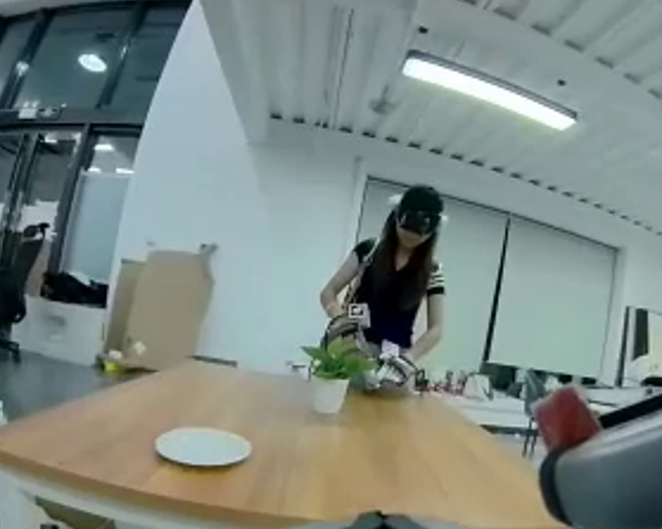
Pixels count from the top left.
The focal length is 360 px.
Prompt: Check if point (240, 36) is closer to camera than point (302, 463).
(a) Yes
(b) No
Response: b

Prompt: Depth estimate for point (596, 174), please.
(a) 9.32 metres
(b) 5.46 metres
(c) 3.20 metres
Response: c

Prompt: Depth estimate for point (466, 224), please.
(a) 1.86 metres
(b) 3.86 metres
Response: b

